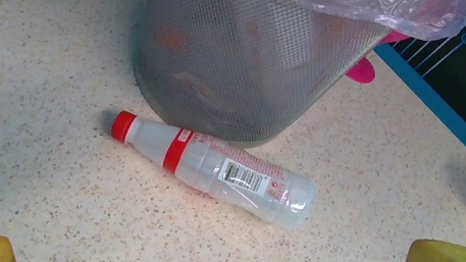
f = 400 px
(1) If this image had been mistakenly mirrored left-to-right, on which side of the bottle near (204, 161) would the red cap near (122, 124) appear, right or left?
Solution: Right.
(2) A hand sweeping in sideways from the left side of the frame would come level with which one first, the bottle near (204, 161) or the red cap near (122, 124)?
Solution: The red cap.
